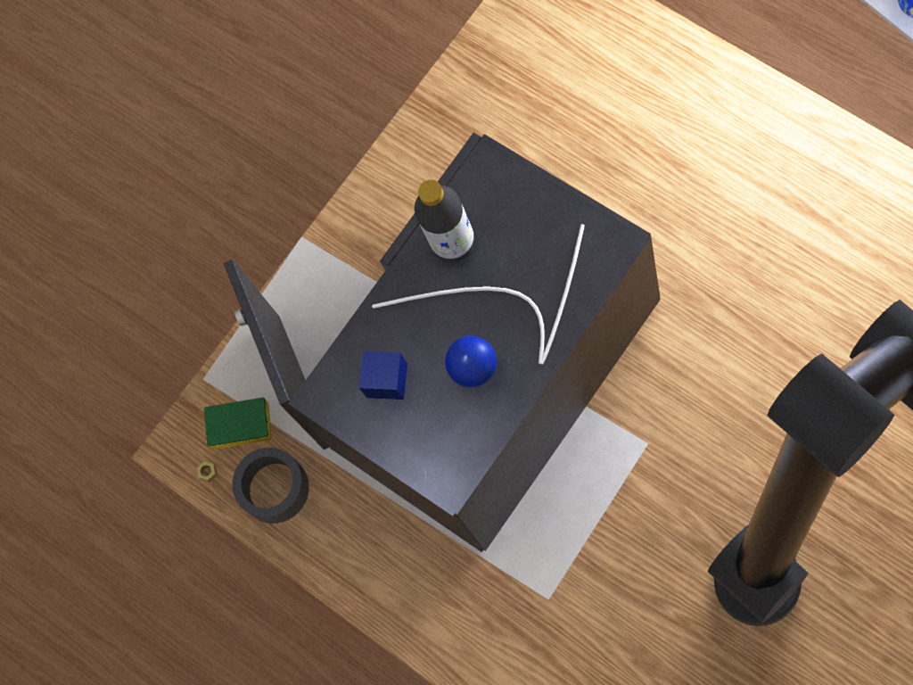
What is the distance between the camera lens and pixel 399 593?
2521 millimetres

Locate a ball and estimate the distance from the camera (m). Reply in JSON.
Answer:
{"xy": [470, 361], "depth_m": 2.260}

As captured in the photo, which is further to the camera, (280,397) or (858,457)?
(280,397)

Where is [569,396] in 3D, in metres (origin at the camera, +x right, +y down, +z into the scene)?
(0.155, 0.074, 2.437)

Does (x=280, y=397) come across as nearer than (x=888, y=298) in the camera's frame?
Yes

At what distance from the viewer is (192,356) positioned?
3.35 metres

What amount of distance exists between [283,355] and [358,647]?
2.675 feet

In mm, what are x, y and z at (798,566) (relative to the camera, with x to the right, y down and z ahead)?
(450, 295, 2331)

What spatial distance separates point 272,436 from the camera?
2.62m

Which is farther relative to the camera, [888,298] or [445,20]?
[445,20]

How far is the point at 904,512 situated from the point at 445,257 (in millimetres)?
727

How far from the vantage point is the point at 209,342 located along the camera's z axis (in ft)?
10.98

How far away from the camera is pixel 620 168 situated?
265.7cm

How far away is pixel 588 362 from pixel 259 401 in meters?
0.51

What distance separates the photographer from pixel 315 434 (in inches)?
99.22

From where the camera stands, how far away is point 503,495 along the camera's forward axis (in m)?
2.43

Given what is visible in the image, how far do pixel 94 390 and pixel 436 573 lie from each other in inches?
42.88

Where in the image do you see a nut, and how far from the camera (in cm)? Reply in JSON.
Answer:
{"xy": [203, 467], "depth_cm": 261.5}

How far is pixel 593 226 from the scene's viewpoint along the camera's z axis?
2.36 m
